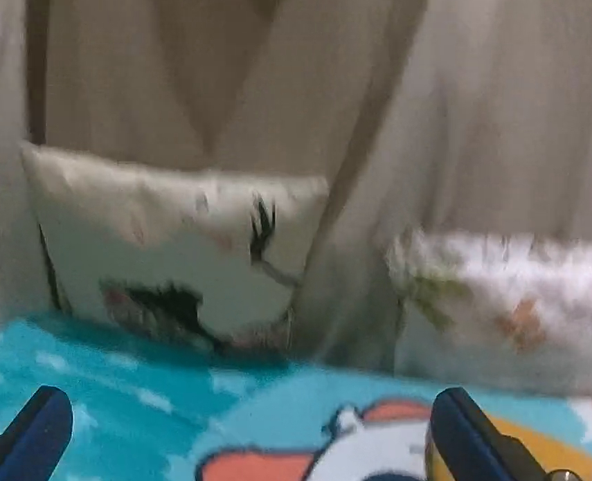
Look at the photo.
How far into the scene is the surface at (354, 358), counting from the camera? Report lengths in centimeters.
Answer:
58.2 cm.
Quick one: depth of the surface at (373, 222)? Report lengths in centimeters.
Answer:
50.3 cm.
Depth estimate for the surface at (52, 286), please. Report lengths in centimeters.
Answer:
52.0 cm.
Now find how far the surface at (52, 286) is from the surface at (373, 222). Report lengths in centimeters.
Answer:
43.9 cm.
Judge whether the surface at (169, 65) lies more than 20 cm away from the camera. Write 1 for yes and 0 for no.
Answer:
1
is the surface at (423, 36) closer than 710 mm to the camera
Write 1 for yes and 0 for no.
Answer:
1
